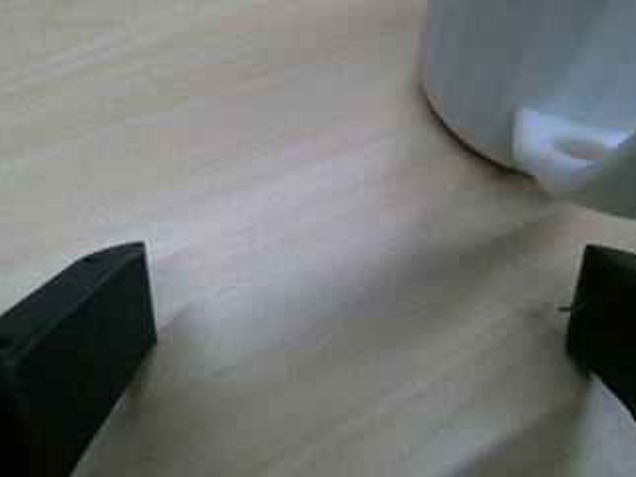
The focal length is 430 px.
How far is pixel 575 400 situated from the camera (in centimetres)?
9.1

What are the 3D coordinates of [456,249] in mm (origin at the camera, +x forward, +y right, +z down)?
(108, 35, 3)

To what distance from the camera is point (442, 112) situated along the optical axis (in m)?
0.120

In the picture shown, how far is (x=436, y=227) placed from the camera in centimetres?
11.1

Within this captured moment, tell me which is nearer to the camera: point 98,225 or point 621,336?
point 621,336

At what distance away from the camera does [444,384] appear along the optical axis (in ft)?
0.304

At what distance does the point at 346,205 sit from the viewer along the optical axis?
0.375 ft

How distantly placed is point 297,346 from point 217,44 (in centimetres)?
10.7

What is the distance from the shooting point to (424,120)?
0.129 metres

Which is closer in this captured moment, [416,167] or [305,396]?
[305,396]

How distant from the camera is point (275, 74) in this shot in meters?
0.139

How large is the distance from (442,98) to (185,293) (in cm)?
8.5

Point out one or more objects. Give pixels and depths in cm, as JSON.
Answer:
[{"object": "white mug", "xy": [589, 90], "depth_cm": 8.7}]

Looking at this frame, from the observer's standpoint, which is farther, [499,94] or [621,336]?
[499,94]

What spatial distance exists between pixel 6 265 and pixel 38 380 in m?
0.065

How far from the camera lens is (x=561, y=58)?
8.5 cm

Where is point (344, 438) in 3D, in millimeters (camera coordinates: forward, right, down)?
(88, 6, 41)

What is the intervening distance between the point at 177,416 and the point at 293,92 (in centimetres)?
9.7
